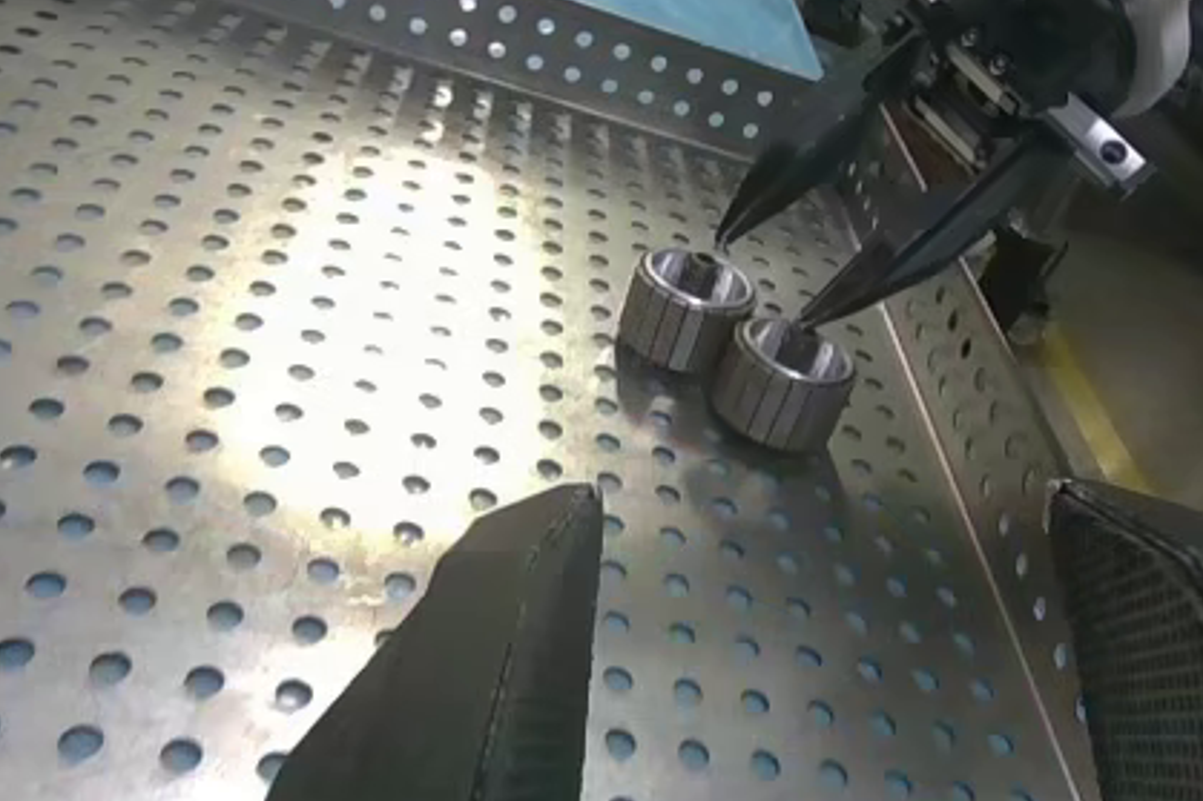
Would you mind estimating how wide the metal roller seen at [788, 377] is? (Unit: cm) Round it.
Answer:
~3 centimetres
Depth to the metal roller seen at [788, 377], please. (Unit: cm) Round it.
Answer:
~30 centimetres
